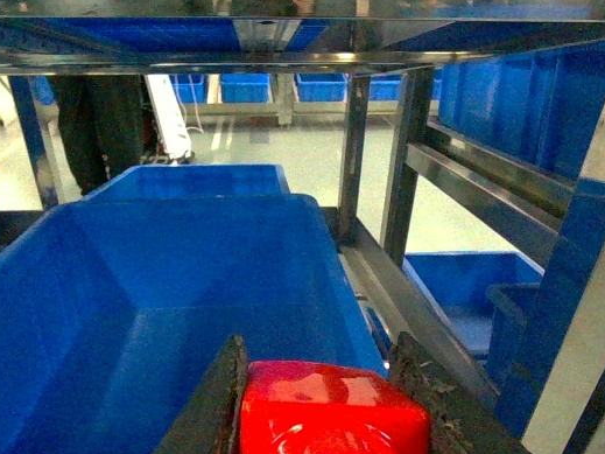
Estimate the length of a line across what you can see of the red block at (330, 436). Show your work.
Physical size ≈ 3.1 cm
Opposite edges: (240, 436), (428, 436)
Size in pixels = 428 − 240 = 188 px
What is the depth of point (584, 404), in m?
0.324
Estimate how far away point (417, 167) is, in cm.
90.3
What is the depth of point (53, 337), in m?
0.528
